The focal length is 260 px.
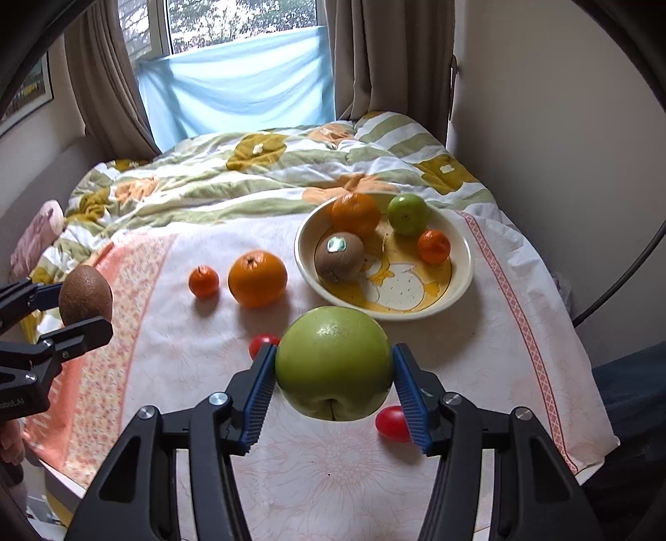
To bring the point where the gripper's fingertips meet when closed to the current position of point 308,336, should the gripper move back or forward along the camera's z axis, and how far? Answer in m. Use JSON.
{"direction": "back", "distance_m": 0.027}

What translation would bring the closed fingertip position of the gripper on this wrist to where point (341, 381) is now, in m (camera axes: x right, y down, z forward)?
(0.002, 0.000, -0.038)

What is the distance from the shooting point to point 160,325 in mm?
249

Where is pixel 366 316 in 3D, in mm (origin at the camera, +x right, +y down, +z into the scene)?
(14, 14, 112)

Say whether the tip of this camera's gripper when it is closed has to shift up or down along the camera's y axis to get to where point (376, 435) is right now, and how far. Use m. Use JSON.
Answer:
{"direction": "down", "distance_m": 0.087}

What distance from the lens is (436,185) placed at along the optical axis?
2.356 ft

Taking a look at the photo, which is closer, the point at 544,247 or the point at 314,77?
the point at 544,247

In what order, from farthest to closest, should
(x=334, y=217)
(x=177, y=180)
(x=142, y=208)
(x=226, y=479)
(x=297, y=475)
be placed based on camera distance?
(x=177, y=180) → (x=142, y=208) → (x=334, y=217) → (x=297, y=475) → (x=226, y=479)

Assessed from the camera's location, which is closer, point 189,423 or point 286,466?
point 189,423

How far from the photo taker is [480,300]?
0.26m

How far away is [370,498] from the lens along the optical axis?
5.74 inches

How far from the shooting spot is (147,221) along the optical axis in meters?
0.70

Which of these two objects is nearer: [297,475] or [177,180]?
[297,475]

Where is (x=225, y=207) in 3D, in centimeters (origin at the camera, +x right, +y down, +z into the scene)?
(-32.2, -23.2, 69.2)

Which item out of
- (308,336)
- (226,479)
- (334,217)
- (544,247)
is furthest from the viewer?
(544,247)

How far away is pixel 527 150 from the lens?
61.6 centimetres

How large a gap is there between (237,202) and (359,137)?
0.64m

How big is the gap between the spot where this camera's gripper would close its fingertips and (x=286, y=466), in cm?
12.2

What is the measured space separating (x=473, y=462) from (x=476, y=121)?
128.7 cm

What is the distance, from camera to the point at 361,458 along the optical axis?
6.64 inches

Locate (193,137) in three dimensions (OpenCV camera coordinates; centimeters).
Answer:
(-72.0, -75.6, 101.1)

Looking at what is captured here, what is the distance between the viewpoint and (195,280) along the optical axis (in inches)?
10.01

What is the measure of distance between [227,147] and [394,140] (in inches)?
27.45

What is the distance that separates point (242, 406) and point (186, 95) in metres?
1.67

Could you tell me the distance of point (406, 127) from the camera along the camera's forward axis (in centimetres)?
87.3

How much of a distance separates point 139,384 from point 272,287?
190 millimetres

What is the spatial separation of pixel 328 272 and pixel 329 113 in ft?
4.42
